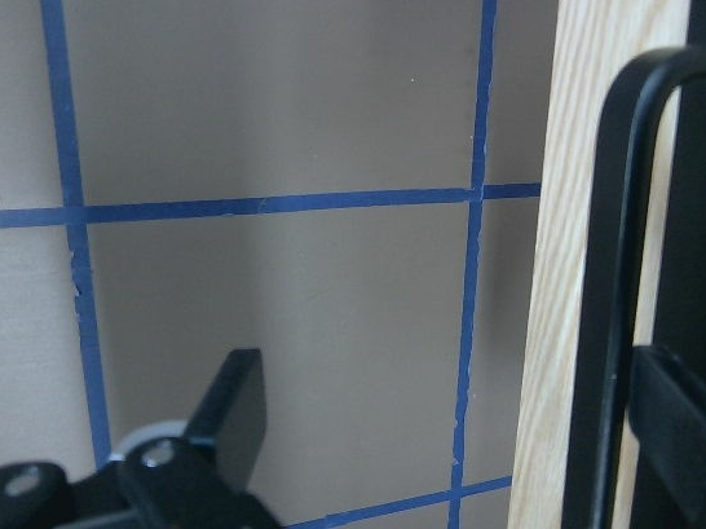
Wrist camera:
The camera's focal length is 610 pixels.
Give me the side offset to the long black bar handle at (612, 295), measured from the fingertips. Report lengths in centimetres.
right 3.6cm
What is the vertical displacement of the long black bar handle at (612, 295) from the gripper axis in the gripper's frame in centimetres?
up 2.6cm
